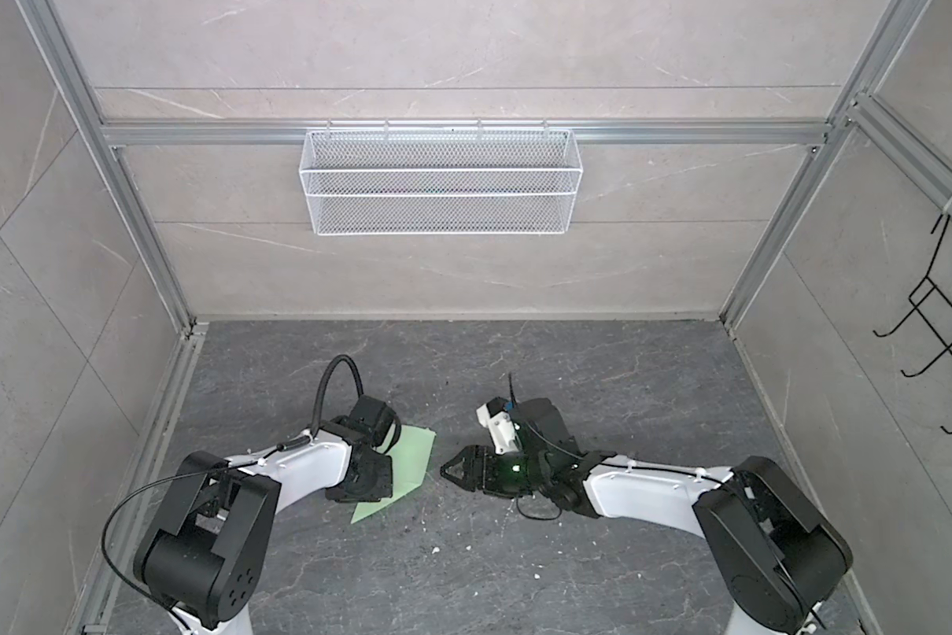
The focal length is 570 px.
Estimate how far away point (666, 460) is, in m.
1.018
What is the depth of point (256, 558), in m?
0.517
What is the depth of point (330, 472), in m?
0.669
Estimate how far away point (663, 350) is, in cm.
118.7
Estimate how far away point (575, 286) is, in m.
1.215
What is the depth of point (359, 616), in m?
0.843
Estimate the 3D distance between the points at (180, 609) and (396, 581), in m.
0.411
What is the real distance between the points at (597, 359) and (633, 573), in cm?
43.8
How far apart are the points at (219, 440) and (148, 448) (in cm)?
15.9
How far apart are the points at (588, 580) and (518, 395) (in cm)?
36.4
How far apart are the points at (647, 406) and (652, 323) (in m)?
0.234
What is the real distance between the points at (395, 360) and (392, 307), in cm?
14.6
